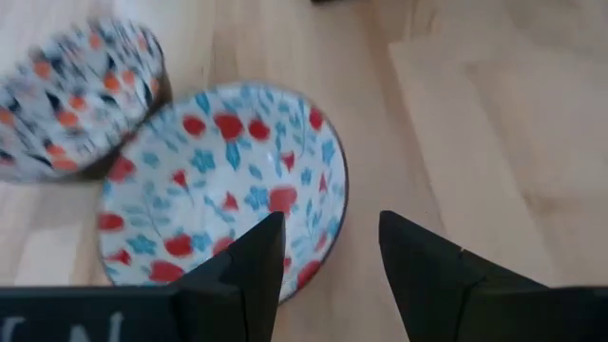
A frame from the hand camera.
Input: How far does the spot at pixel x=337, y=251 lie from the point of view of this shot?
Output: 17.6 cm
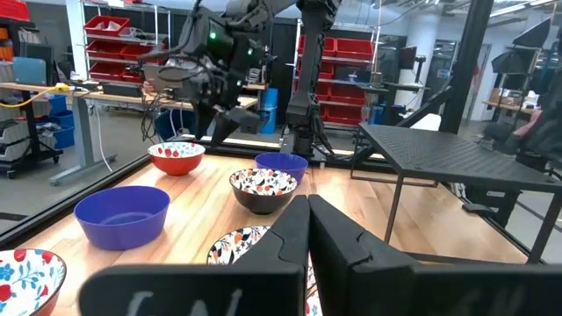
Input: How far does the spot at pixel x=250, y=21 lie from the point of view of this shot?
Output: 47.5 cm
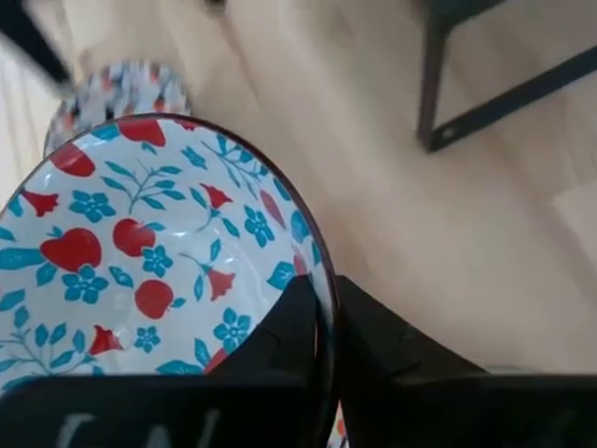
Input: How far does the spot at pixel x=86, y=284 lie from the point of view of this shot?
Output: 14.9 cm
